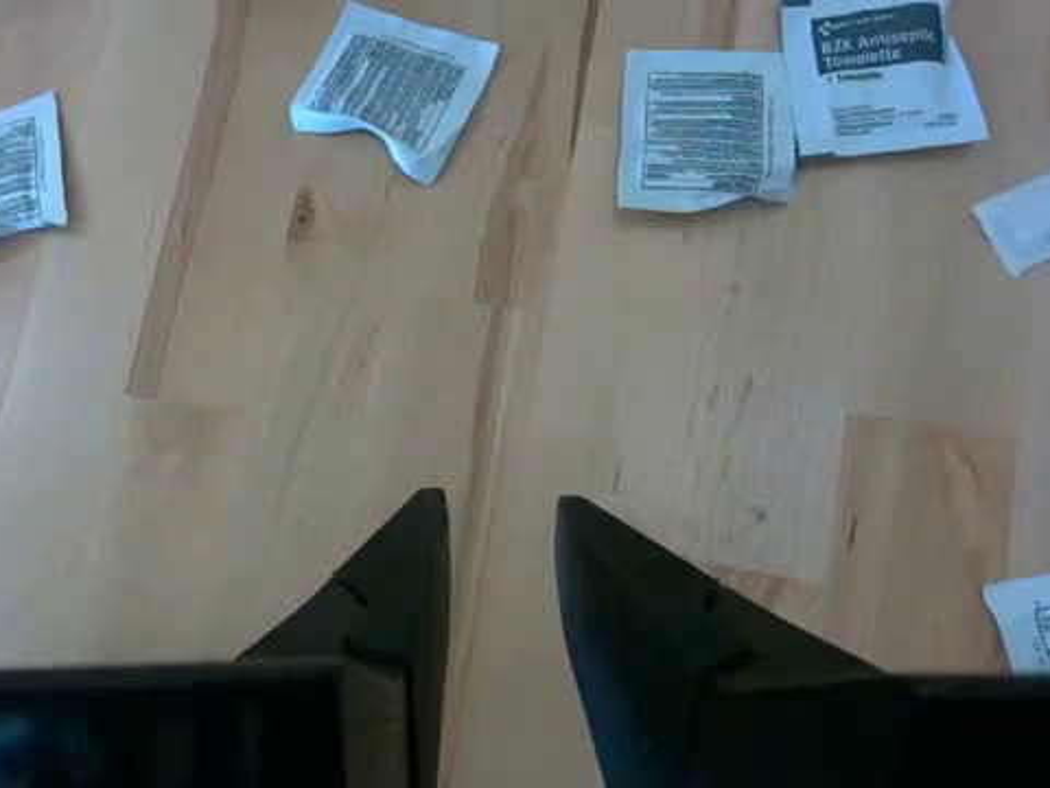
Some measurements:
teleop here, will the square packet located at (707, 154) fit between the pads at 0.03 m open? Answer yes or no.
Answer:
no
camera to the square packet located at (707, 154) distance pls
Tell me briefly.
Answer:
The camera is 0.212 m from the square packet located at (707, 154).
